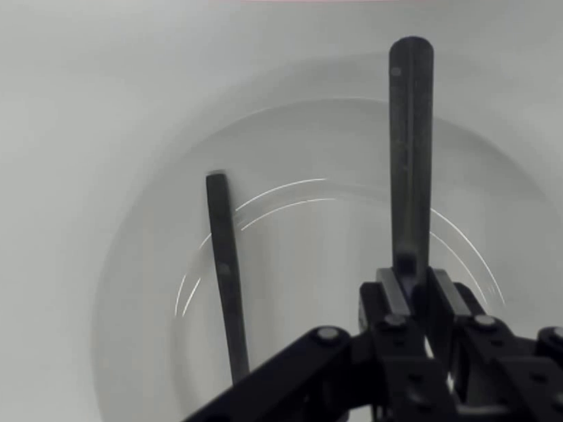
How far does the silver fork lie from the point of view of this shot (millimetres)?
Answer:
164 mm
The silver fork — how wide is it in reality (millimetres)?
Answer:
15 mm
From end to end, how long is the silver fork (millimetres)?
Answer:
84 mm
